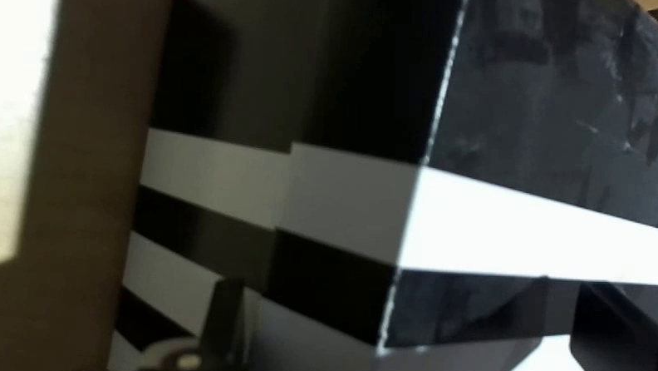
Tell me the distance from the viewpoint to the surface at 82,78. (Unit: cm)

Approximately 20.7 cm.

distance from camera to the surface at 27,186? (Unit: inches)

Maybe 7.9 in.

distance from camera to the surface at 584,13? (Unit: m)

0.150 m, roughly.

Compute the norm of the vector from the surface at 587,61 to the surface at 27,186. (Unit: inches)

I get 6.8 in.

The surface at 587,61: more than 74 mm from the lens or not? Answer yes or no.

Yes.

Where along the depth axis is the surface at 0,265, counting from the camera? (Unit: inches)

Around 7.8 in.

